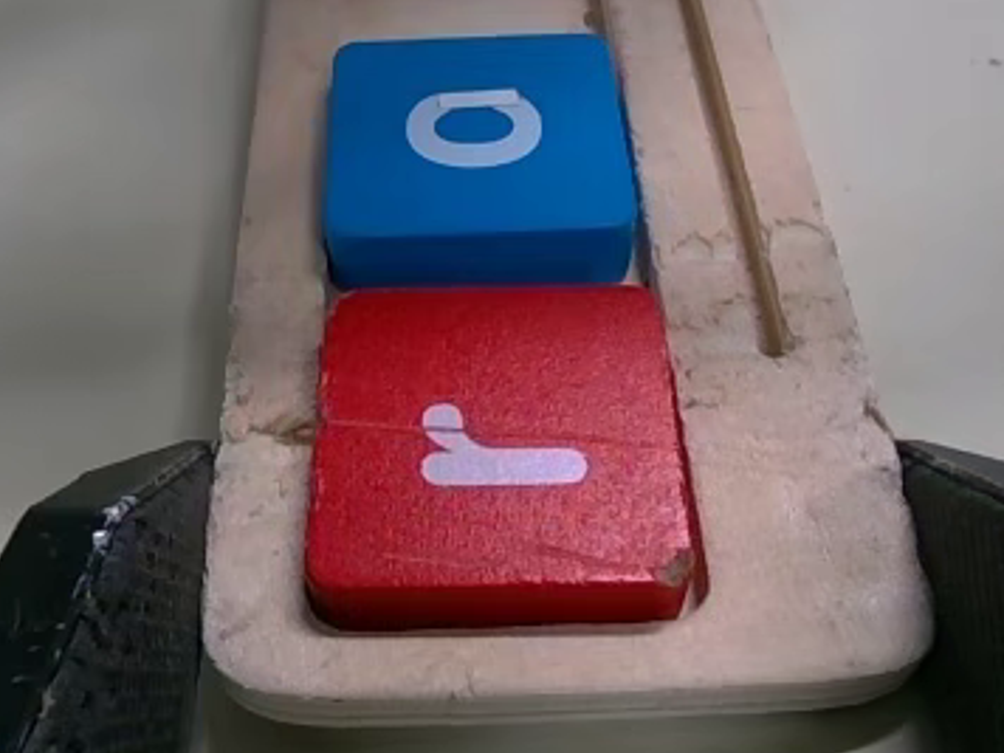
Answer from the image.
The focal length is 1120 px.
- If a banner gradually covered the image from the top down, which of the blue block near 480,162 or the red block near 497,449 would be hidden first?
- The blue block
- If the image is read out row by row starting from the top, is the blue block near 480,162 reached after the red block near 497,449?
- No
